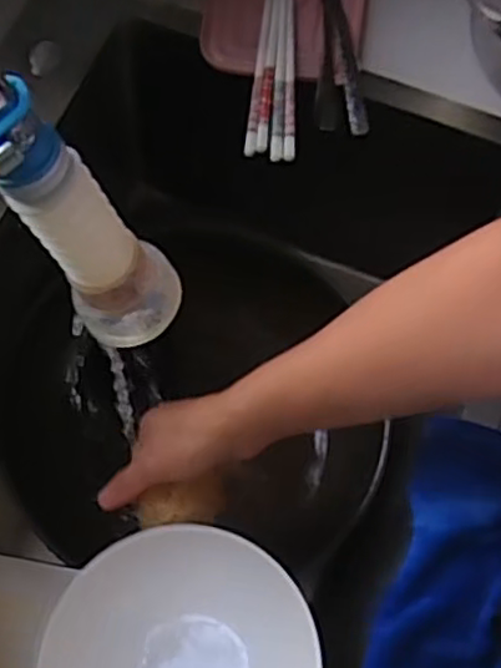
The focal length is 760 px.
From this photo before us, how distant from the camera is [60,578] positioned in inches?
22.17

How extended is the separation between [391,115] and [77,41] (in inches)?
10.19

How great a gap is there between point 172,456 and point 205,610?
0.365ft

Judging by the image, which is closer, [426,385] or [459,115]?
[426,385]

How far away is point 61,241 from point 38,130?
0.04 meters

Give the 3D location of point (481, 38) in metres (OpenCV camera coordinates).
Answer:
(0.162, -0.209, 0.604)

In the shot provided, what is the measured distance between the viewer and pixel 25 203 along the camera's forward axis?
0.26 meters

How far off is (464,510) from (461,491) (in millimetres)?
12

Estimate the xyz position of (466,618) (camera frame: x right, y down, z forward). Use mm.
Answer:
(127, 170, 455)

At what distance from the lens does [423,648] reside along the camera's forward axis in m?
0.45

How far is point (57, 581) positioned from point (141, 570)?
10.1 centimetres

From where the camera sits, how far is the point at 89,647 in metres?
0.48

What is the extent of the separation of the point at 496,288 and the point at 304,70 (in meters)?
0.32

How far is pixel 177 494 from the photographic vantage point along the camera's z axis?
51.4cm

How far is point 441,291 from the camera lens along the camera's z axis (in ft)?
1.25

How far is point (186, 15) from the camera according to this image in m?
0.64

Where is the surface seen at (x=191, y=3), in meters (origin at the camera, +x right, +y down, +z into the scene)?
(-0.051, -0.261, 0.645)

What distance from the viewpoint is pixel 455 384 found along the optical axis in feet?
1.30

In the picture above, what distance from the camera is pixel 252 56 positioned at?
62.1cm
